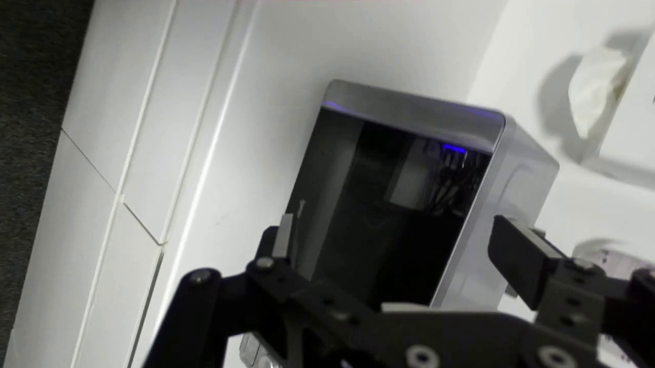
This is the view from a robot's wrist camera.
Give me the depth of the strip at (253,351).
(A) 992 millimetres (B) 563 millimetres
B
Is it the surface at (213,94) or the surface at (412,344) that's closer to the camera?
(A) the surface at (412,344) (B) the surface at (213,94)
A
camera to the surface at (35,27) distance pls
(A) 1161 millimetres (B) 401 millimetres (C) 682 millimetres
A
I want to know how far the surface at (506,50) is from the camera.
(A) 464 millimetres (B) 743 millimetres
B
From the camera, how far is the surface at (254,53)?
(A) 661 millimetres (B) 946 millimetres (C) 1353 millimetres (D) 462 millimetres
D
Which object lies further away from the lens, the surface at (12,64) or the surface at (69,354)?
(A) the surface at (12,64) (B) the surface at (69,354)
A
